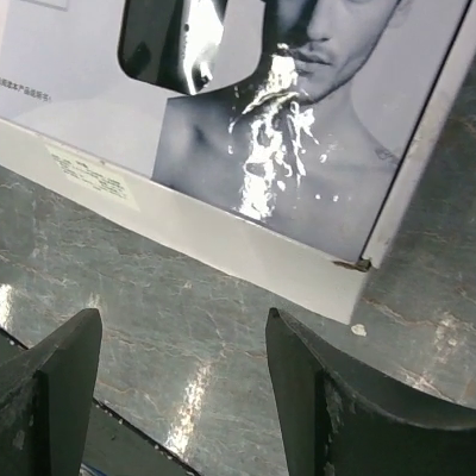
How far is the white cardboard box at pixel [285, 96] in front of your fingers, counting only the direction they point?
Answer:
Approximately 6.3 cm
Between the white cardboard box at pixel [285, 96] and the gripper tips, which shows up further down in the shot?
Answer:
The gripper tips
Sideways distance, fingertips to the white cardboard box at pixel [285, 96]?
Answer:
Right 3.5 cm
